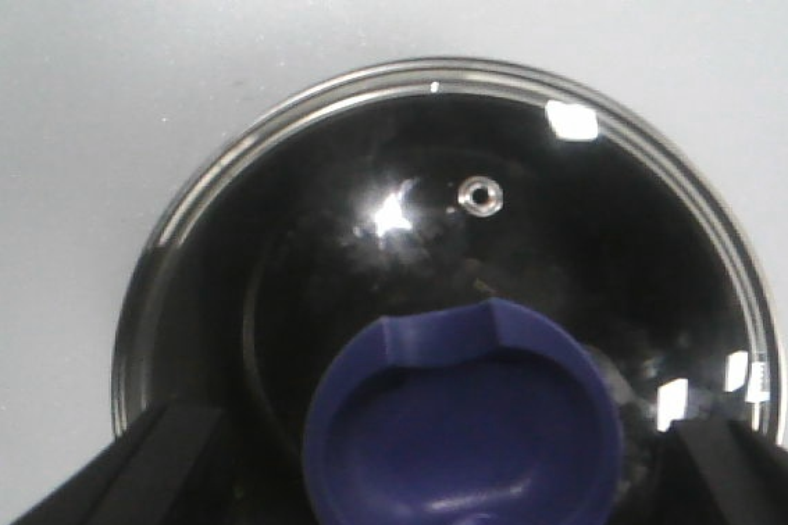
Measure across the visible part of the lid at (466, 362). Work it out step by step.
Physical span ≈ 16.5 cm
Opposite edges: (116, 360), (778, 364)
Span in the image = √((778 - 116)² + (364 - 360)²) = 662 px
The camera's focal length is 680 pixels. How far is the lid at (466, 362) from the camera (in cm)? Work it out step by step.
Distance from the camera = focal length · physical span / span in the image = 680 · 16.5 / 662 = 16.9 cm
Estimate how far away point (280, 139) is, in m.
0.17
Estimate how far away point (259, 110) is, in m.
0.25
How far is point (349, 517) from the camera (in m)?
0.13
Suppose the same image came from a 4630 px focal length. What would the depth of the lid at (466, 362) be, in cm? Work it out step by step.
Distance from the camera = focal length · physical span / span in the image = 4630 · 16.5 / 662 = 115.4 cm
